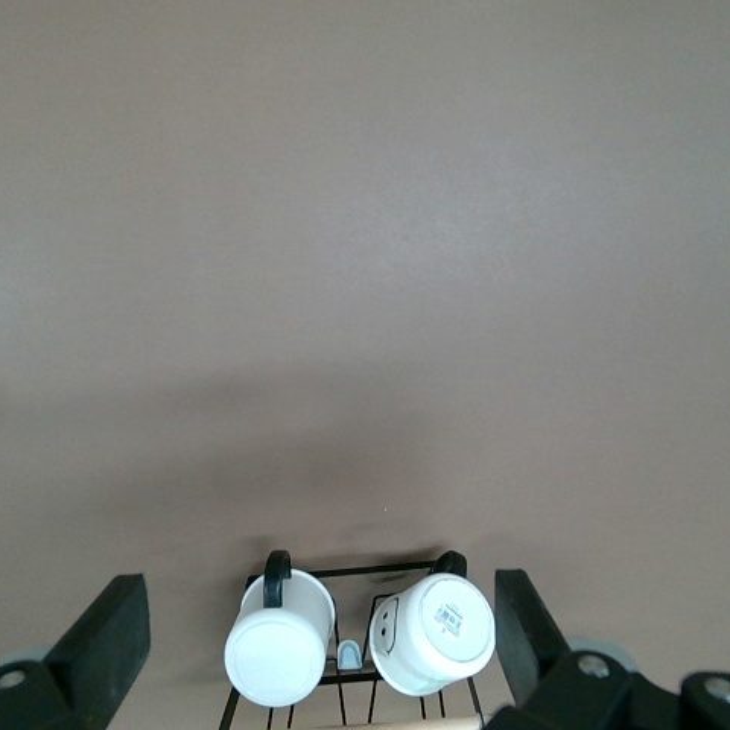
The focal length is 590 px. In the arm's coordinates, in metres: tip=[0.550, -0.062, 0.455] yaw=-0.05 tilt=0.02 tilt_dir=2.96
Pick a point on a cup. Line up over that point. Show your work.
Cup: pixel (434, 631)
Where the gripper would land: (354, 374)
Offset right in the image ≈ 0.067 m
Offset up in the image ≈ -0.207 m
Image right, in the arm's axes = (cos(yaw), sin(yaw)) = (cos(-0.05), sin(-0.05)) = (0.999, -0.050)
Image up, in the arm's axes = (-sin(yaw), cos(yaw)) = (0.050, 0.999)
Move = offset right · image right + offset up · image up = 0.067 · (0.999, -0.050) + (-0.207) · (0.050, 0.999) = (0.057, -0.210) m
Goal = tip + move = (0.550, -0.062) + (0.057, -0.210) = (0.607, -0.272) m
Length of the move = √(0.057² + (-0.210)²) = 0.218 m
Lined up before moving (within 0.02 m)? 0.218 ≥ 0.02, so no
